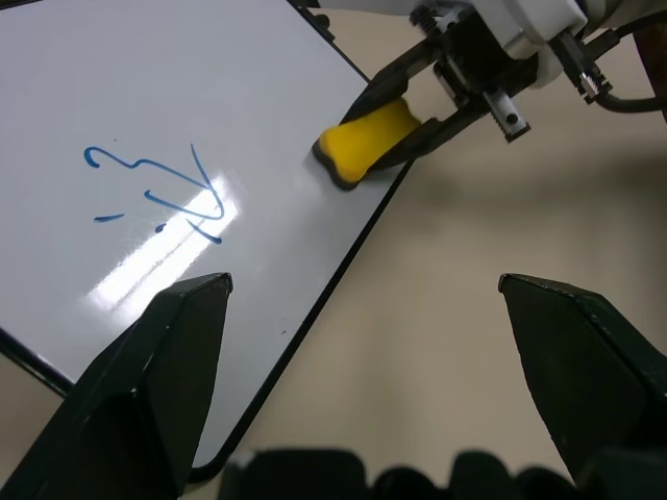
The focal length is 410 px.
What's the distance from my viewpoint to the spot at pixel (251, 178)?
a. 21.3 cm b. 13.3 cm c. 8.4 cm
a.
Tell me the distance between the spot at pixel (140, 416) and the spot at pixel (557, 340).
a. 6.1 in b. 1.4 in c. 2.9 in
c.
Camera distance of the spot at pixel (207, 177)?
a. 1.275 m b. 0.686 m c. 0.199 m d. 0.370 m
c.
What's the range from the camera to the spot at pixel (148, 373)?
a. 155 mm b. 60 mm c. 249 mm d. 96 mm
b.
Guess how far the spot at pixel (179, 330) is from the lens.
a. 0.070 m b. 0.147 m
a.
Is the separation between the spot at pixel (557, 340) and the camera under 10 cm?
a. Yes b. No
a.
